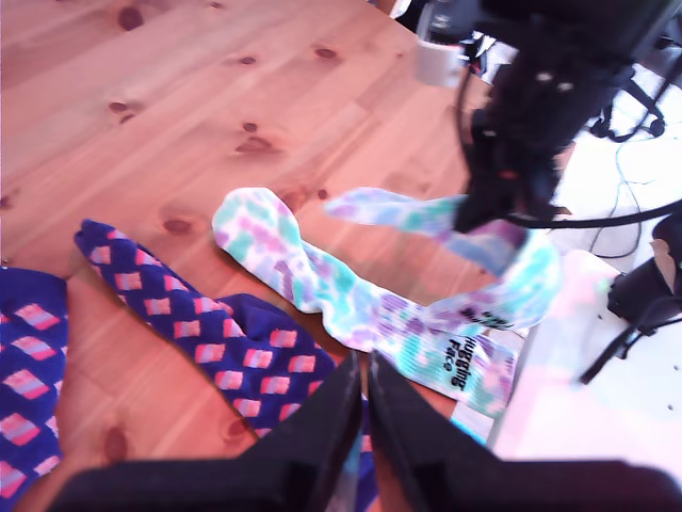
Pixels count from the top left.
The actual distance between the navy sock at pixel x=207, y=330 and point x=76, y=332 is close to 9.7 centimetres.
The camera sees point x=143, y=291 at a depth of 36.9 centimetres.
Straight-line distance, point x=194, y=47 to point x=466, y=255: 40.4 centimetres.
The navy sock at pixel x=207, y=330 appears at a camera distance of 37.7 centimetres.
Point x=466, y=255 is at a depth of 38.2 centimetres.
The segment joining point x=143, y=291 and point x=46, y=271 has a length of 8.6 centimetres.
Along the camera's viewing axis, point x=194, y=47 is 55.9 centimetres out.
From the viewpoint of this photo, point x=46, y=271 is 38.4 centimetres away.
